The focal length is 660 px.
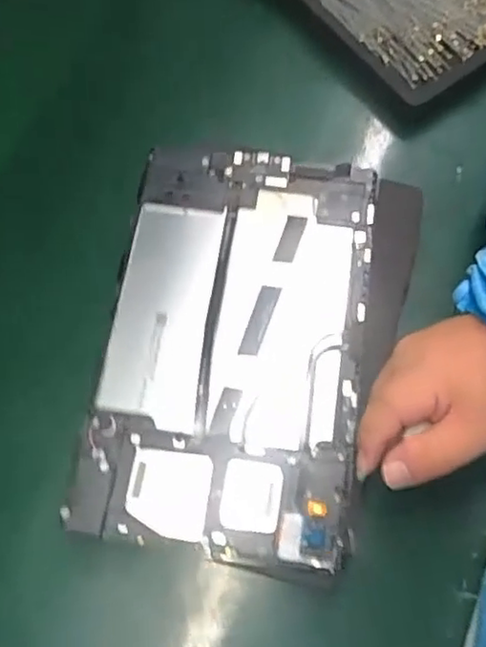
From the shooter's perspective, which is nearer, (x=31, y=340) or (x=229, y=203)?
(x=229, y=203)

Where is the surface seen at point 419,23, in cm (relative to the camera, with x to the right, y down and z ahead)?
(12.7, -21.6, 45.9)

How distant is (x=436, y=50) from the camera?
45.4cm

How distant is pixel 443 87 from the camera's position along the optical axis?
1.439 feet

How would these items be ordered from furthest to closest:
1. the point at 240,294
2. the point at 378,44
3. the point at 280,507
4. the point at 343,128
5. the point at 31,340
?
the point at 343,128, the point at 31,340, the point at 378,44, the point at 240,294, the point at 280,507

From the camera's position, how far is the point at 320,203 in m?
0.407

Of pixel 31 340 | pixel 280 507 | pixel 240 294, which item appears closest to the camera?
pixel 280 507

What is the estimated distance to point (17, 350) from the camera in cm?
54.2

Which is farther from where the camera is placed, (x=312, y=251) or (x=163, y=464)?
(x=312, y=251)

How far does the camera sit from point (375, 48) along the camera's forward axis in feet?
1.509

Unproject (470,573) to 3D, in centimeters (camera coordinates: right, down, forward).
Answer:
(12.4, 13.5, 35.8)

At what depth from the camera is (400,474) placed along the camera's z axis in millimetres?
324

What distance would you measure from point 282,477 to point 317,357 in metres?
0.071

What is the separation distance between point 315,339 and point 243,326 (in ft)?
0.141

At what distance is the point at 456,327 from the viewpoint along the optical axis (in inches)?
13.93

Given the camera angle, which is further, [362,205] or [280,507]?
[362,205]

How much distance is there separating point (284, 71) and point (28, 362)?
1.108 feet

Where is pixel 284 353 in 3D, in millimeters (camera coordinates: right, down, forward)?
(24, 17, 382)

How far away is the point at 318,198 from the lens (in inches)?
16.03

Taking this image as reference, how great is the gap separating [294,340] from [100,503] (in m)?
0.139

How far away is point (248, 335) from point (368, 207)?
0.369 ft

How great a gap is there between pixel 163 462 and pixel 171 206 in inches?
6.17

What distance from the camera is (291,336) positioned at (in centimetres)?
38.5
